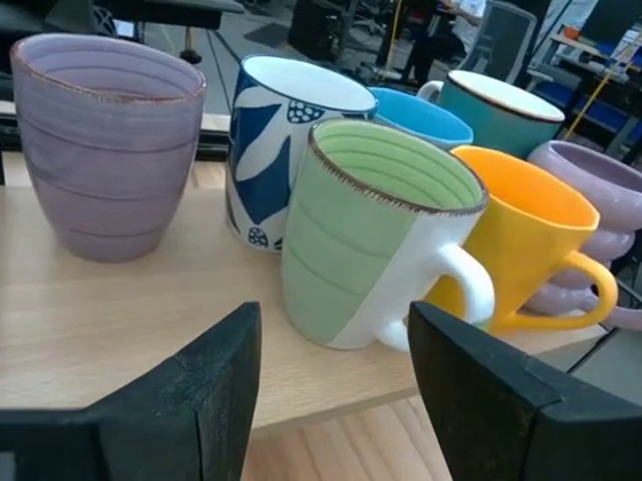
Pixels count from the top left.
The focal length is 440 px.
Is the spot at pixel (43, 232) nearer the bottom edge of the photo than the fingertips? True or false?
false
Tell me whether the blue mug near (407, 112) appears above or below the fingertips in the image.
above
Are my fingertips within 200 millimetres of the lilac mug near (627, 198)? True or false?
false
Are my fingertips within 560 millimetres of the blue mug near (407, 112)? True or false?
true
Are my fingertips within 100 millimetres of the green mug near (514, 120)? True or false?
false
